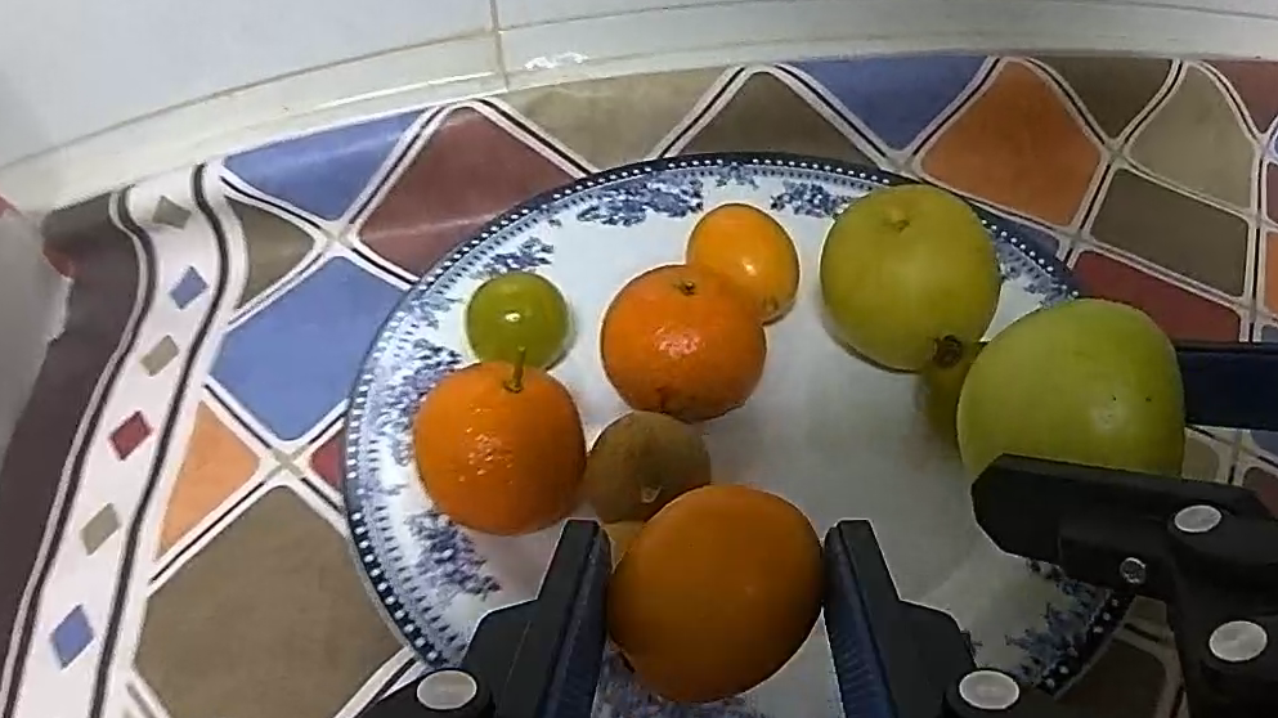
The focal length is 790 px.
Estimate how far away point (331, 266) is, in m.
0.265
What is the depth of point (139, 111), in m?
0.243
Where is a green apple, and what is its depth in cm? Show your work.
Location: (906, 265)
Endpoints: (910, 184), (910, 369)
Size in the image = 369 - 184 = 185 px
True size ≈ 4.9 cm
Depth = focal length × true size / size in the image = 790 × 4.9 / 185 = 20.9 cm
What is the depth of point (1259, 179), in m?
0.319
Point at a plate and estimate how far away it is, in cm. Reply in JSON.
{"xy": [835, 434], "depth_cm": 20.4}
